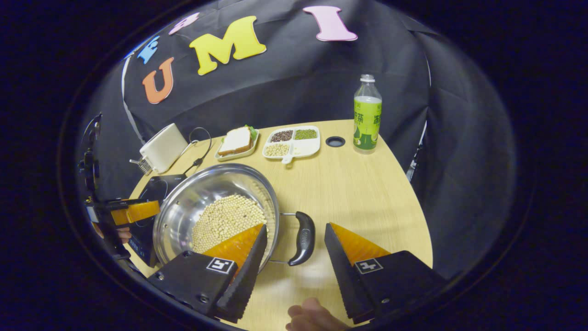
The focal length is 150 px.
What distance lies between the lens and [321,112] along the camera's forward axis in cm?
59.7

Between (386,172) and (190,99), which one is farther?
(190,99)

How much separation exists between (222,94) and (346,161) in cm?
63.3

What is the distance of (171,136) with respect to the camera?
1.605 feet

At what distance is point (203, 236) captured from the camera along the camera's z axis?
21.6 cm

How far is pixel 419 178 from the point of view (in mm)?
608

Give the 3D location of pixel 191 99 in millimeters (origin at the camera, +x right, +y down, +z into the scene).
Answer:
(-533, -409, 540)

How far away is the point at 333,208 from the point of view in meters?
0.242

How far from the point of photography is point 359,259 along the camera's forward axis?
7.3cm

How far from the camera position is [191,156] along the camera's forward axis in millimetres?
515

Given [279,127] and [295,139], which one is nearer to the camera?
[295,139]

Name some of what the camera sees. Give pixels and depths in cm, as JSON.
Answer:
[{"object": "pot", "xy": [202, 188], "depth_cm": 27.3}]

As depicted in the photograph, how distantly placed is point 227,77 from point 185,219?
25.42 inches

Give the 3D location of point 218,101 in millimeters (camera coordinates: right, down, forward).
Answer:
(-367, -366, 573)

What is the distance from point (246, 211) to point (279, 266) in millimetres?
126

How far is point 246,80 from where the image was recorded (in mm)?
505

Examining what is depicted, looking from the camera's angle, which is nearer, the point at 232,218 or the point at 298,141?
the point at 232,218

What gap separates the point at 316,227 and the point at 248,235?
139 mm
